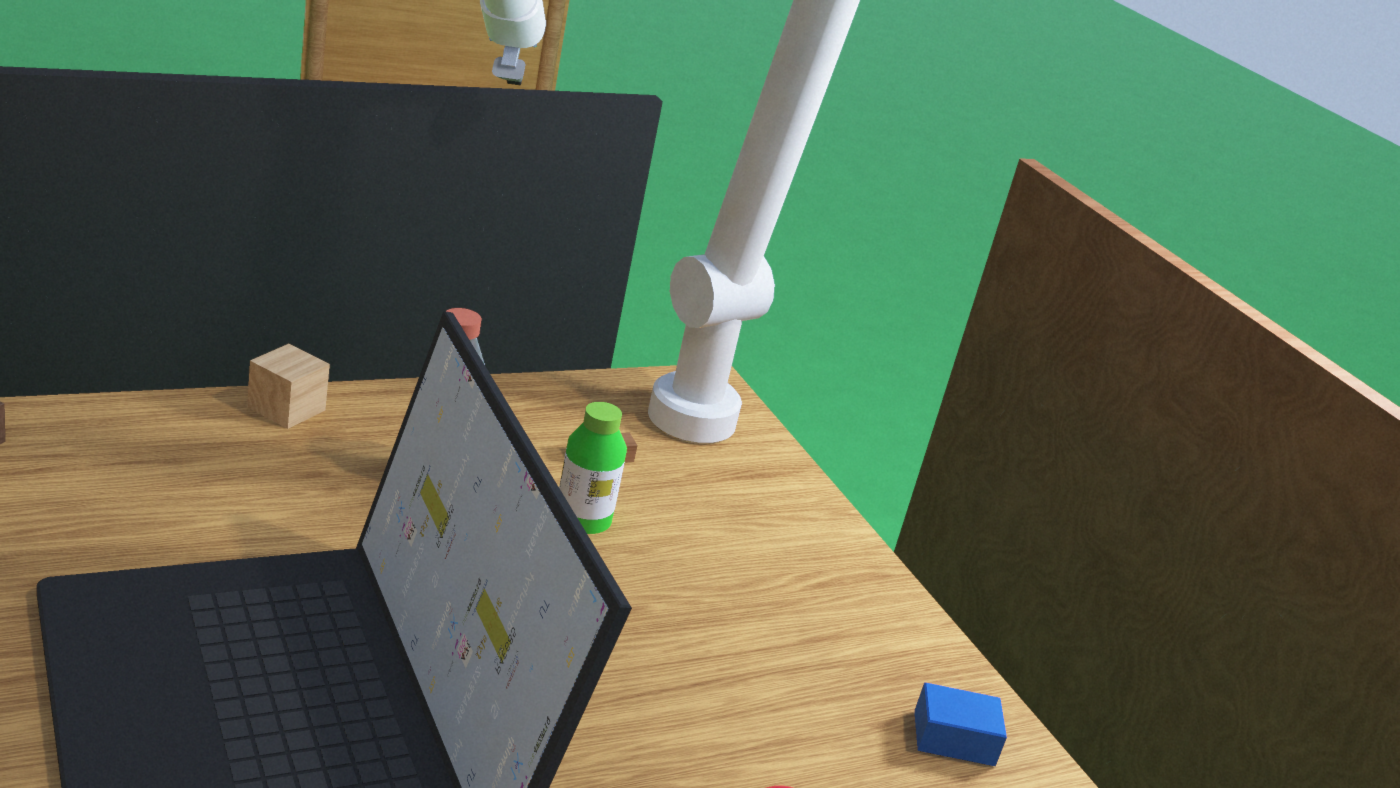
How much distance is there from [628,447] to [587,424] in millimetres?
141

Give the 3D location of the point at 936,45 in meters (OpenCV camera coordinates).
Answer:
(0.889, -1.310, 5.683)

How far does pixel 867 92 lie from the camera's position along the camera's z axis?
16.301 ft

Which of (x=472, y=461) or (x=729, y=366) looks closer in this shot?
(x=472, y=461)

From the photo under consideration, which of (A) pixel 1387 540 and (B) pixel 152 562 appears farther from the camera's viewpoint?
(A) pixel 1387 540

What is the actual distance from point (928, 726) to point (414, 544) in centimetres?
39.3

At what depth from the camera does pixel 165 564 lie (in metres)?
1.125

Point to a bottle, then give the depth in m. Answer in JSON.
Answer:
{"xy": [594, 467], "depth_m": 1.234}

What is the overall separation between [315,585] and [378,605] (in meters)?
0.050

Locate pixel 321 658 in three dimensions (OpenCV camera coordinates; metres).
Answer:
(-0.263, 0.184, 1.050)

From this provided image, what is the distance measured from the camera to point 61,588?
3.481 ft

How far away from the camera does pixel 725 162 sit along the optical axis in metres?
4.123

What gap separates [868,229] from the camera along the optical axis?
153.61 inches

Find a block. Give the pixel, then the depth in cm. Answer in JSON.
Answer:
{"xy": [959, 724], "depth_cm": 109.9}

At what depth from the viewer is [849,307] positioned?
3455 millimetres

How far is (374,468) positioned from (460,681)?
350 millimetres

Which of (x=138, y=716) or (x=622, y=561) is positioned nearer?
(x=138, y=716)

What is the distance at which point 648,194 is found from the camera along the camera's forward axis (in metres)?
3.809

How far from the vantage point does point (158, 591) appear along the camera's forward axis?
107.9 centimetres
